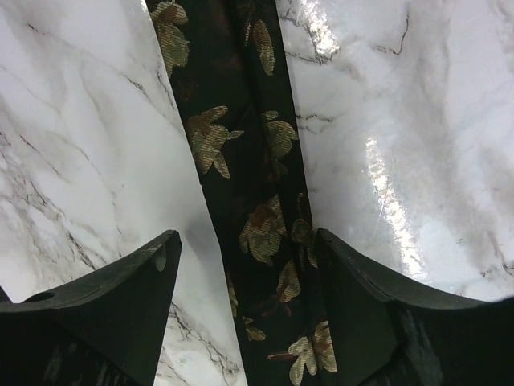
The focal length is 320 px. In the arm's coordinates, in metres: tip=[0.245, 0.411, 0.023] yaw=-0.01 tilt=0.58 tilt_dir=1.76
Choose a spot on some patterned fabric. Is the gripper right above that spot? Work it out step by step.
Patterned fabric: at (222, 48)
Going straight down, the gripper lands at: (246, 236)
Error right in the image: about -0.007 m
Error up in the image: about 0.082 m
Image right, in the arm's axes = (cos(yaw), sin(yaw)) = (cos(-0.01), sin(-0.01)) = (1.000, -0.010)
Image up, in the arm's axes = (-sin(yaw), cos(yaw)) = (0.010, 1.000)
Move = error right * image right + error up * image up = -0.007 * (1.000, -0.010) + 0.082 * (0.010, 1.000) = (-0.006, 0.082) m
Goal = tip + move = (0.245, 0.411) + (-0.006, 0.082) = (0.239, 0.493) m
Distance to move = sqrt((-0.006)^2 + 0.082^2) = 0.082 m
Lined up (within 0.02 m)? 0.082 >= 0.02, so no
